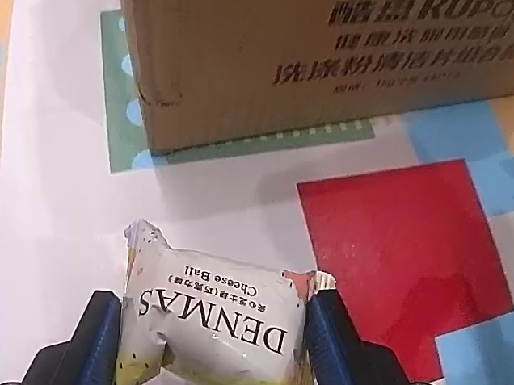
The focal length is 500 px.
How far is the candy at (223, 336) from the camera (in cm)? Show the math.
Actual size ≈ 4.3 cm
Edges: (123, 312), (307, 357)
Size in pixels = √((307 − 123)² + (357 − 312)²) = 189 px
Depth = focal length × actual size ÷ size in pixels = 500 × 4.3 ÷ 189 = 11.4 cm
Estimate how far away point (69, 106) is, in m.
0.250
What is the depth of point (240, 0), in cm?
14.9
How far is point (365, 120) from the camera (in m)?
0.252
